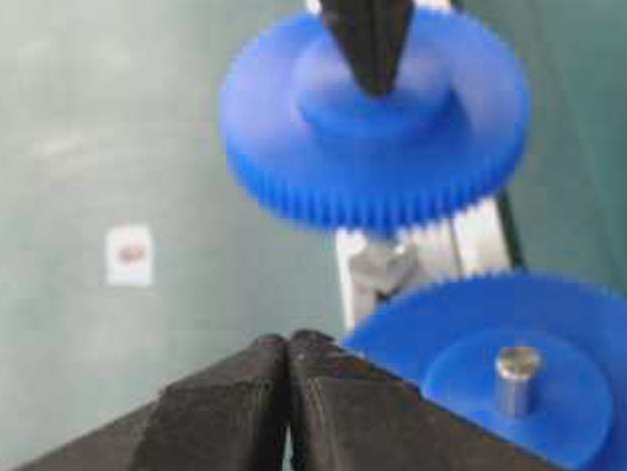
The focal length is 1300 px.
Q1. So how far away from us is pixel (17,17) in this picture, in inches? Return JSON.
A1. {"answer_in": 24.7}

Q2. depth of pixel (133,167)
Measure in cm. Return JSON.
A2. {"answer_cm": 54.7}

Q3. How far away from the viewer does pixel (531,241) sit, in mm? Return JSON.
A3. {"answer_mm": 499}

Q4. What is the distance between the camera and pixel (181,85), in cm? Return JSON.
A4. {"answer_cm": 58.2}

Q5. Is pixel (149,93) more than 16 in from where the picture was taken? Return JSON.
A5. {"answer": true}

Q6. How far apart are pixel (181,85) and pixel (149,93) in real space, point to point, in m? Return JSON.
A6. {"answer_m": 0.015}

